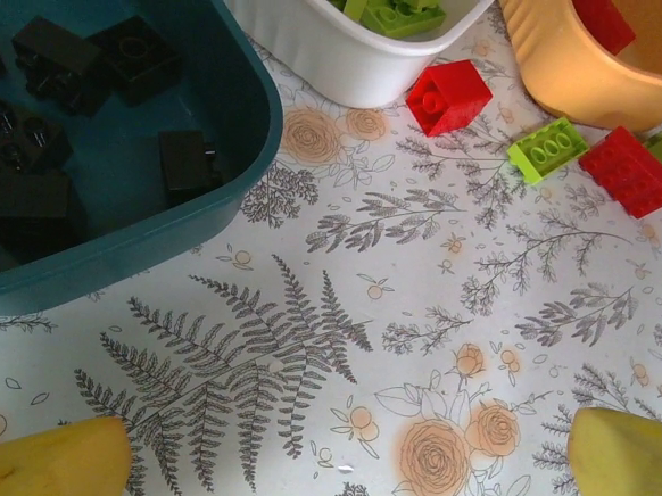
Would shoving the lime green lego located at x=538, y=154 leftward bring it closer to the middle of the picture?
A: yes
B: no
A: yes
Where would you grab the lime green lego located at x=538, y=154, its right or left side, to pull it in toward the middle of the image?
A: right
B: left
B: left
